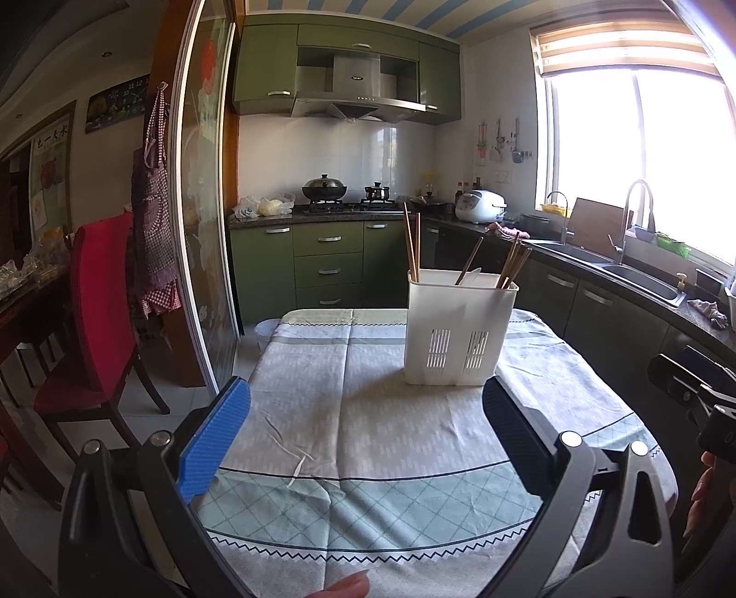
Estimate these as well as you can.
Question: Measure how much further back the point at column 152, row 147 is relative to the white plastic utensil holder at pixel column 458, row 329. Tell me briefly.
Answer: Roughly 16.5 in farther from the camera.

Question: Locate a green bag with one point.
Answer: I can't tell, because I don't see any green bag.

Question: Give the pixel coordinates of any worktop.
Answer: column 322, row 414

Question: In this picture, how far from the camera is the point at column 307, row 167? Answer in a sentence.
Answer: It's about 81.9 in away.

